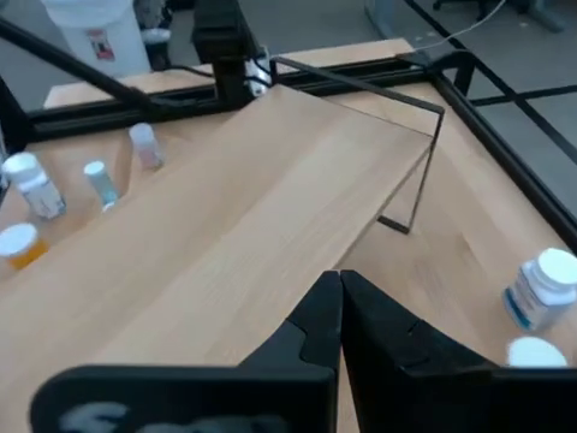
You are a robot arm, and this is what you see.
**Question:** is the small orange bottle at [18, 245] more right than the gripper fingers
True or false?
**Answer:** False.

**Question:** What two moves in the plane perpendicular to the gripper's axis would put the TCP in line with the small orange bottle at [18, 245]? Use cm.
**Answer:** Left: 31.6 cm, down: 11.8 cm.

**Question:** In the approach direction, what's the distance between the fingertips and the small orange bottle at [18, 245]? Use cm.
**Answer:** 28.3 cm.

